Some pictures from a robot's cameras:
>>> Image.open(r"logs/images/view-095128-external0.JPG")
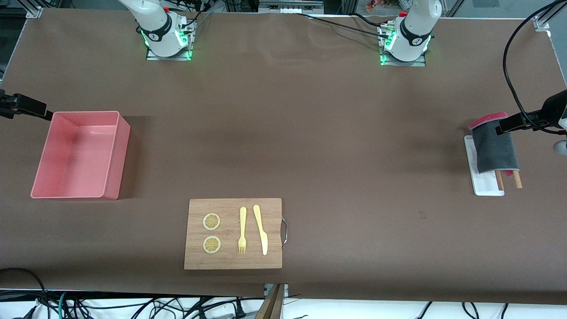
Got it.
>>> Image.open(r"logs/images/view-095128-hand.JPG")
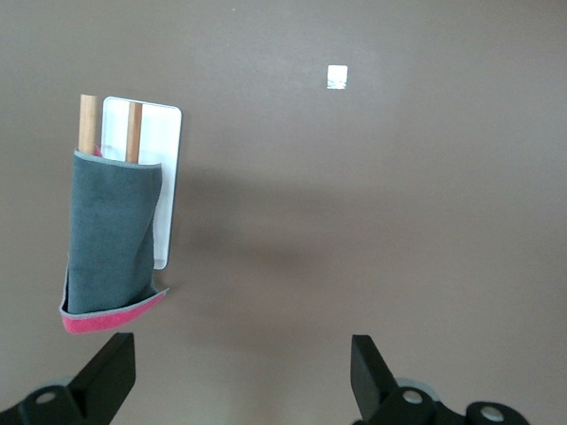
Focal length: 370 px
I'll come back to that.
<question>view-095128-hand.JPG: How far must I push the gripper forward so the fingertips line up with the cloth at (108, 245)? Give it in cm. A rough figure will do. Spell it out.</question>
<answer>twenty-six centimetres</answer>
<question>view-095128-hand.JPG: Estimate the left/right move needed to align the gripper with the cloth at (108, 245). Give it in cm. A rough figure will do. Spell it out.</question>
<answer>left eighteen centimetres</answer>
